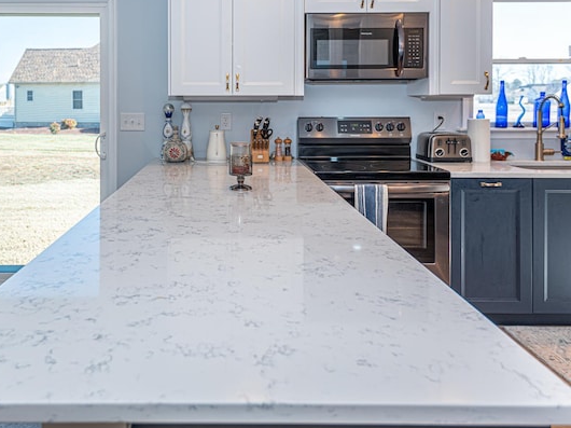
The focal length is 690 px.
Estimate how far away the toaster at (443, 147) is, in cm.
386.1
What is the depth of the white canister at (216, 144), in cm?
394.9
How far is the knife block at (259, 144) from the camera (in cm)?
386.7
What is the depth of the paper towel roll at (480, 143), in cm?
390.4
